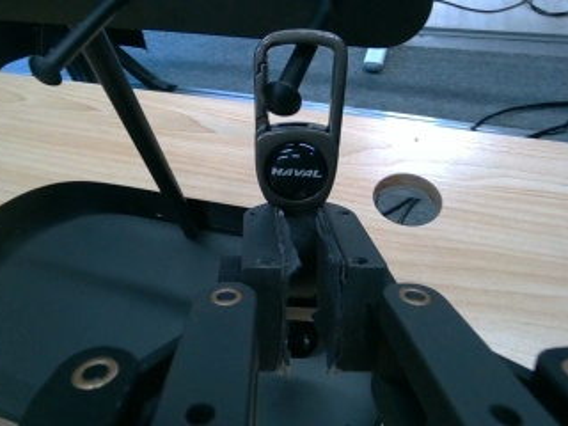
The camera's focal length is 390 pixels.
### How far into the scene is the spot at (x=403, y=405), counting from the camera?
approx. 6.7cm

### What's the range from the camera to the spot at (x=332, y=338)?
approx. 8.3cm

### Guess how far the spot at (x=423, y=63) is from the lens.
approx. 149.6cm

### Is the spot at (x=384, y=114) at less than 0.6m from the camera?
no

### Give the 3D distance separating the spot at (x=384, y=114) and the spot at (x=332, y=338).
approx. 135.7cm

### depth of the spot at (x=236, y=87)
approx. 148.5cm

